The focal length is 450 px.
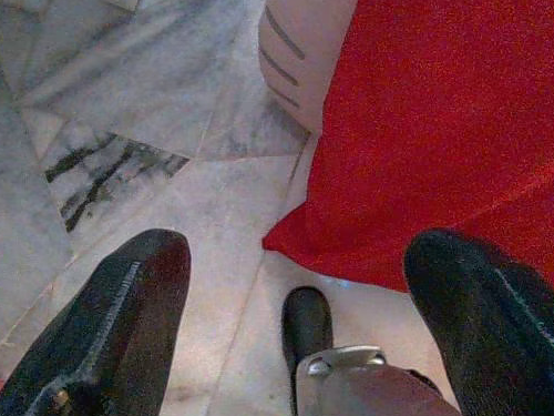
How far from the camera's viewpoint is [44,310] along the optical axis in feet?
2.08

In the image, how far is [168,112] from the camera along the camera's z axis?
655 mm

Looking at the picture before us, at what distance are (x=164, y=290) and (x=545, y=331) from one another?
0.06 metres

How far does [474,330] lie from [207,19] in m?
0.68

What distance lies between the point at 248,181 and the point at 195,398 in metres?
0.32

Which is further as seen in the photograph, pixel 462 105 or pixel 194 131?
pixel 194 131

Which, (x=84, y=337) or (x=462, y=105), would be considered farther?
(x=462, y=105)

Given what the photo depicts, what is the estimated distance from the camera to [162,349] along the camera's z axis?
3.25 inches

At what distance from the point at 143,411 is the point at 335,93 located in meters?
0.36

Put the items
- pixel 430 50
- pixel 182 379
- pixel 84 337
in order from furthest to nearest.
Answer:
pixel 182 379, pixel 430 50, pixel 84 337

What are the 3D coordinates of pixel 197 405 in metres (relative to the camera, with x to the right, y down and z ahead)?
(-0.111, 0.276, 0.619)

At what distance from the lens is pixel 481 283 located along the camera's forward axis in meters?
0.07

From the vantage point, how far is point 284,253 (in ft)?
1.99

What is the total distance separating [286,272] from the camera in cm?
63.5

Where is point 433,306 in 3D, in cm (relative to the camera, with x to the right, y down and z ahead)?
(3.3, 2.1, 9.3)

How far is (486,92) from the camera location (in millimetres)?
311

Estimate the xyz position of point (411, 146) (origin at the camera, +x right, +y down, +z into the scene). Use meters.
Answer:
(0.109, -0.050, 0.366)

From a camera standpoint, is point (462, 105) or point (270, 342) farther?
point (270, 342)

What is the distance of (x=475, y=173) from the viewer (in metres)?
0.36

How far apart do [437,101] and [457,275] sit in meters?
0.28

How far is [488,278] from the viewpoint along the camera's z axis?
0.07 m

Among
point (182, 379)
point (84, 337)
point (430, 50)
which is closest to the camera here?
point (84, 337)

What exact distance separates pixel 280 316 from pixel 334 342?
83 millimetres
